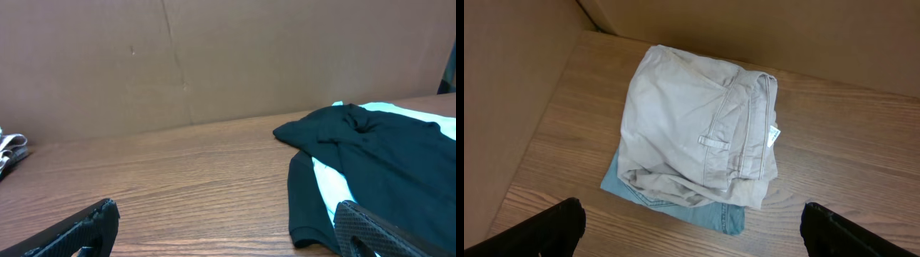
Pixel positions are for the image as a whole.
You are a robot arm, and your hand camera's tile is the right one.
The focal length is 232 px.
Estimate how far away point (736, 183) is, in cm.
39.5
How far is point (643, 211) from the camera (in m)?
0.43
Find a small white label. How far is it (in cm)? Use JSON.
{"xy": [774, 136], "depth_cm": 42.0}
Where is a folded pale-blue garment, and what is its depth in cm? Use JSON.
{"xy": [677, 207], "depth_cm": 39.8}
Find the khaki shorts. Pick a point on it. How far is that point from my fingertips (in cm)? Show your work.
Where the fingertips would meet: at (690, 211), depth ≈ 9.5 cm
Khaki shorts: at (692, 128), depth ≈ 40.1 cm
Forward = object depth - fingertip depth = 40.1 - 9.5 = 30.6 cm
Right of the fingertips ≈ -0.1 cm
Down from the fingertips ≈ -3.5 cm
Straight-line distance = √(forward² + right² + down²) = √(30.6² + (-0.1)² + (-3.5)²) = 30.8 cm
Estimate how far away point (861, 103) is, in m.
0.49
